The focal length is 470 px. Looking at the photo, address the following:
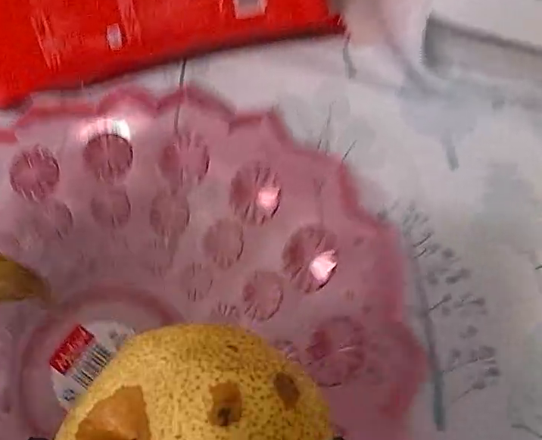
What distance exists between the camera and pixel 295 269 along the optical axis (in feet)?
0.681

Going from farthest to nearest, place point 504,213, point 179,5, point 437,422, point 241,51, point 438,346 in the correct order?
1. point 241,51
2. point 179,5
3. point 504,213
4. point 438,346
5. point 437,422

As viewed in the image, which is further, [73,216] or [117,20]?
[117,20]

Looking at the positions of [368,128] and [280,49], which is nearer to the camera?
[368,128]

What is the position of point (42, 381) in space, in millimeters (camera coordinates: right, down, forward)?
(-117, 80, 206)

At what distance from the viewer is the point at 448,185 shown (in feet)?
0.948

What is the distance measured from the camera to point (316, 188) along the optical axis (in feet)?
0.677

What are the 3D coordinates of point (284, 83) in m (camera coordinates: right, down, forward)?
(0.013, -0.103, 0.339)

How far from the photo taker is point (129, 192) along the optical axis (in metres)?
0.243

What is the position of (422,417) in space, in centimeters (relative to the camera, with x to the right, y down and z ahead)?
(7.8, 9.2, 20.5)

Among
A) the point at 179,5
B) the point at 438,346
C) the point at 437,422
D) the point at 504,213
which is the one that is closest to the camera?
the point at 437,422

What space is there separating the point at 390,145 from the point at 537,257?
0.121 metres

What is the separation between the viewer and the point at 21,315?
0.224 meters

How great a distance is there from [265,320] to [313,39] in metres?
0.264

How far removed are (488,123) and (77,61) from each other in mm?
306

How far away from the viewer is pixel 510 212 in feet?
0.917

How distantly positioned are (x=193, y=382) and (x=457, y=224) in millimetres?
231

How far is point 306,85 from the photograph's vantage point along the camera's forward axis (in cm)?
33.9

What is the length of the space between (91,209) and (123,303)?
56 mm

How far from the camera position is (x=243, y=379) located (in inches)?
3.35

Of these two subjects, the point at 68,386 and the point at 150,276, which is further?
the point at 150,276

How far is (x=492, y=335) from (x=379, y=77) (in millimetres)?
210

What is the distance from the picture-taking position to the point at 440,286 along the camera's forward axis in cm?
24.7
